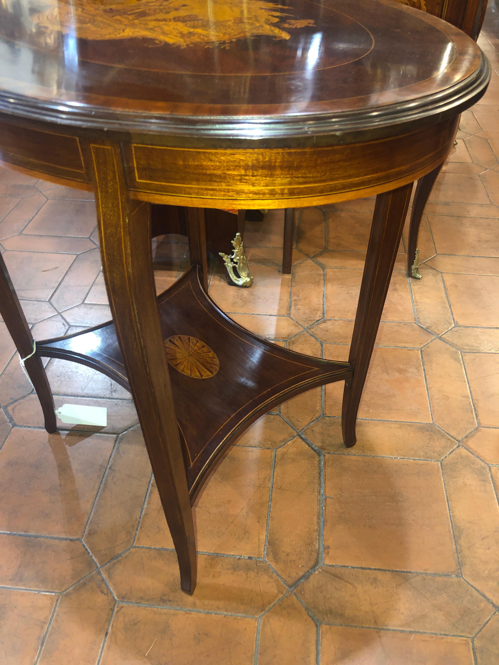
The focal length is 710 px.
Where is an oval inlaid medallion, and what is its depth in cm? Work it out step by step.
Location: (191, 356)
Edges: (164, 341), (217, 371)
Size in pixels = √((217 - 164)² + (371 - 341)²) = 61 px
Actual size ≈ 10.0 cm
Distance from the camera = focal length × actual size / size in pixels = 710 × 10.0 / 61 = 116.4 cm
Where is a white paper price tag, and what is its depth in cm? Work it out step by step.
Location: (82, 415)
Edges: (55, 412), (106, 417)
Size in pixels = √((106 - 55)² + (417 - 412)²) = 51 px
Actual size ≈ 9.2 cm
Distance from the camera = focal length × actual size / size in pixels = 710 × 9.2 / 51 = 128.1 cm
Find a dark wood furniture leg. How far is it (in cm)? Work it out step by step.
Location: (144, 344)
Edges: (104, 144), (191, 590)
Size in pixels = √((191 - 104)² + (590 - 144)²) = 454 px
Actual size ≈ 49.9 cm
Distance from the camera = focal length × actual size / size in pixels = 710 × 49.9 / 454 = 78.0 cm
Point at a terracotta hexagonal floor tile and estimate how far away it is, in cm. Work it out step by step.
Location: (394, 601)
Edges: (297, 590), (493, 612)
Size in pixels = √((493 - 297)² + (612 - 590)²) = 197 px
Actual size ≈ 28.7 cm
Distance from the camera = focal length × actual size / size in pixels = 710 × 28.7 / 197 = 103.4 cm
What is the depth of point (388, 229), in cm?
95.1
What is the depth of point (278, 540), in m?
1.097
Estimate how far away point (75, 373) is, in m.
1.370
